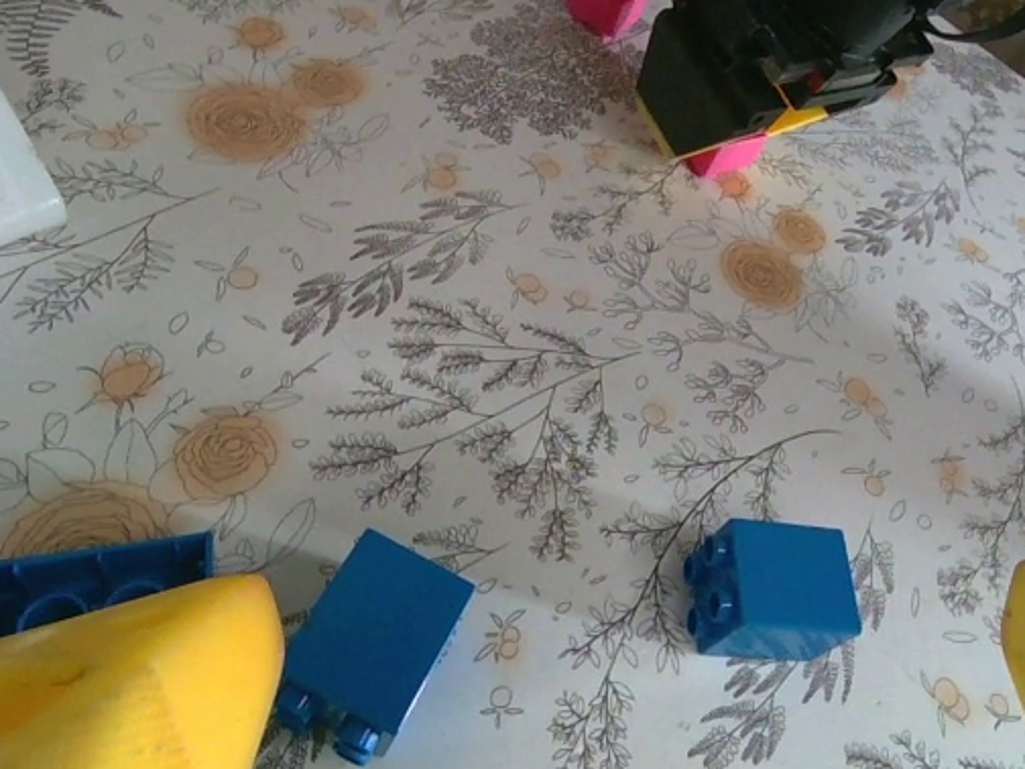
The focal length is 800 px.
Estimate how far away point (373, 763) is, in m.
0.196
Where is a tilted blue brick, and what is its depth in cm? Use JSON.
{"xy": [373, 645], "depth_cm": 18.3}
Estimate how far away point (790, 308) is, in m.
0.343
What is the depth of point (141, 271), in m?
0.254
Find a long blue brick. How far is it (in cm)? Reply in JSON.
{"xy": [82, 584], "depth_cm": 18.3}
